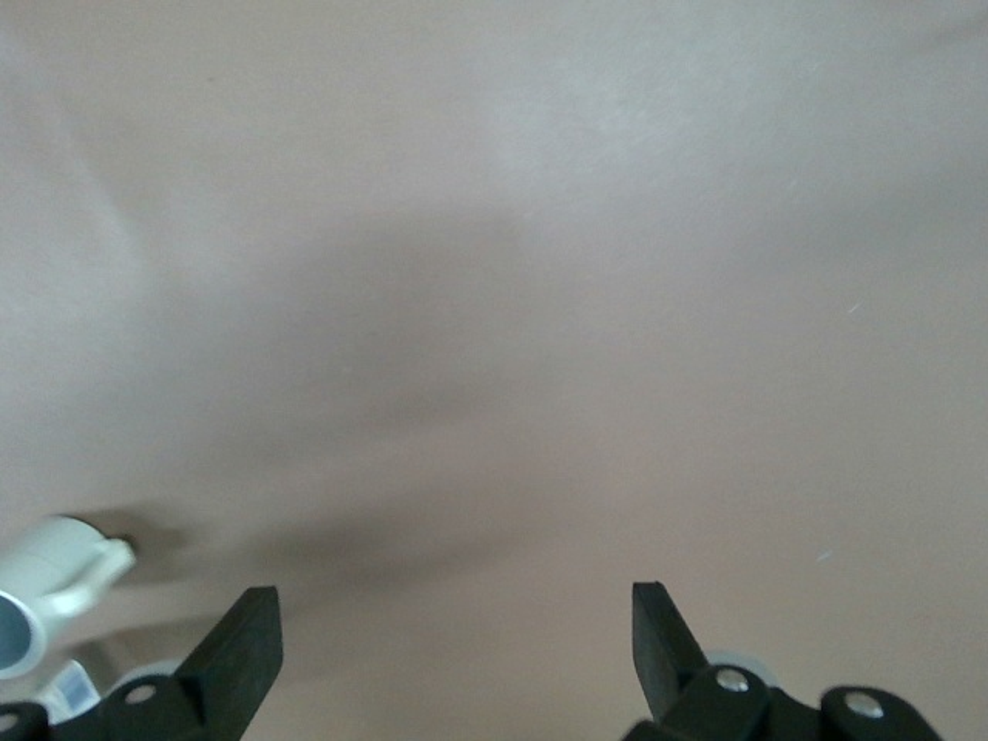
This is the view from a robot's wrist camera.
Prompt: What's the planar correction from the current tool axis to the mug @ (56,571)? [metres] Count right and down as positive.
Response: -0.323, 0.124

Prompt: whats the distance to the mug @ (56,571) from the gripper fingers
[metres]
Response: 0.444

